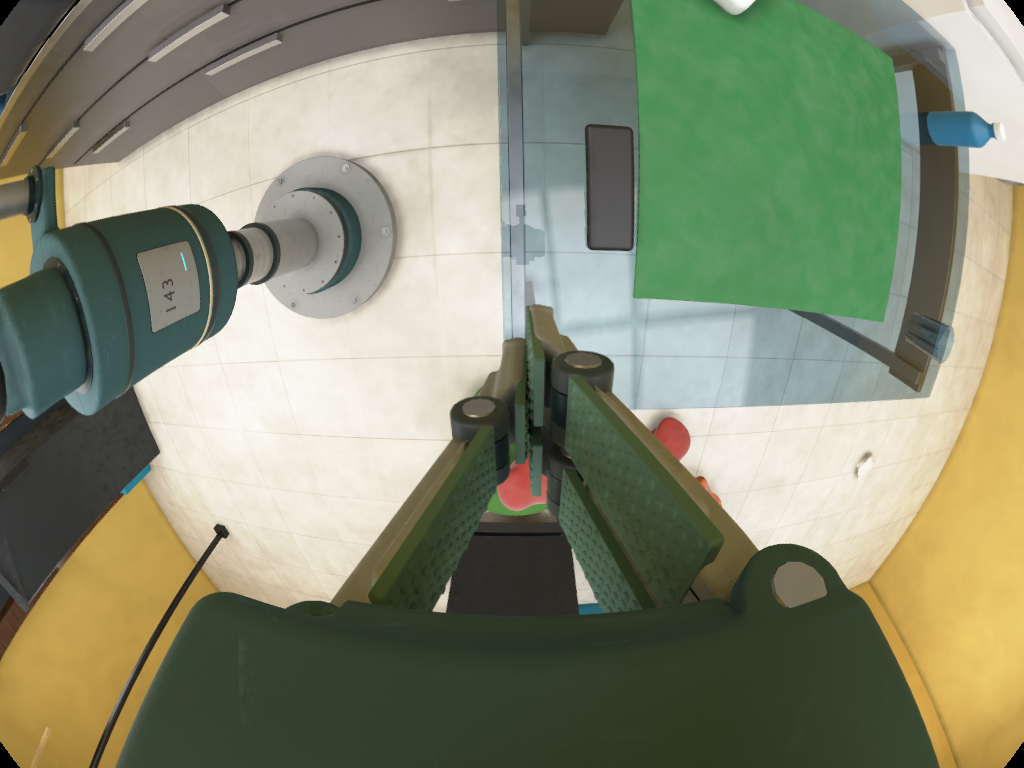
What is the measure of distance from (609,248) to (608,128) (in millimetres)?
150

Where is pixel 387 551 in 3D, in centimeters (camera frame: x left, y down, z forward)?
(2.7, 3.6, 7.2)

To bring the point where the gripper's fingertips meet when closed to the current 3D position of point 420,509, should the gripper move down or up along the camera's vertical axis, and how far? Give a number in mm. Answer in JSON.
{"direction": "down", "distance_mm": 32}

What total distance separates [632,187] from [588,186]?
2.12 inches

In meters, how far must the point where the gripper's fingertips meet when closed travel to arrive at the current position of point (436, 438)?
1.318

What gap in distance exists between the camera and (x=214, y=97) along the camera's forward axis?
0.778 metres

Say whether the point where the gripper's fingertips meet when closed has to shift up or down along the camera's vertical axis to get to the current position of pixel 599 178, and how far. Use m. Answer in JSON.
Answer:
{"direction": "up", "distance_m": 0.239}

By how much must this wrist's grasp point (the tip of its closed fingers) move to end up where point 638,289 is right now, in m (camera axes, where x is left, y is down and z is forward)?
(-0.155, -0.119, 0.281)

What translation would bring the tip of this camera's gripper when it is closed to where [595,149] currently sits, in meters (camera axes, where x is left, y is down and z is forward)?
(-0.090, -0.272, 0.198)

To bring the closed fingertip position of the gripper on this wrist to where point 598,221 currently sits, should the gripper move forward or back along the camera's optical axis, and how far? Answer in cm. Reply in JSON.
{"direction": "forward", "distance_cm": 23.7}

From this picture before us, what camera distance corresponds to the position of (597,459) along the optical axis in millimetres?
92

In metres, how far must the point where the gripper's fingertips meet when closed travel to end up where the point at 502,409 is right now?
0.055

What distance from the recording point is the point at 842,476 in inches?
60.64

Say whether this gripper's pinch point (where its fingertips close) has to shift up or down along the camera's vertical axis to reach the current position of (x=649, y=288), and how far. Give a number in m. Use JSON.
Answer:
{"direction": "up", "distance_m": 0.121}

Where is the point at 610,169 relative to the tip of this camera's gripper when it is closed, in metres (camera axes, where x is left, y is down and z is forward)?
(-0.108, -0.250, 0.208)

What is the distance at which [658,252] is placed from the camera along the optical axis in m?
0.433

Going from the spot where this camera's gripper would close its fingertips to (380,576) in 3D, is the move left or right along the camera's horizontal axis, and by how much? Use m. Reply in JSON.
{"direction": "left", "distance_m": 0.034}

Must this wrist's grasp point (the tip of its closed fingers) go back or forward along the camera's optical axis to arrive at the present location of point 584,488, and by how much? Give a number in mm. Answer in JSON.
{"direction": "back", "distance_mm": 62}

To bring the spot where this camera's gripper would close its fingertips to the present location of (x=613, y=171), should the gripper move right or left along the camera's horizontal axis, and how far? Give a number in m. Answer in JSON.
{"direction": "right", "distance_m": 0.112}
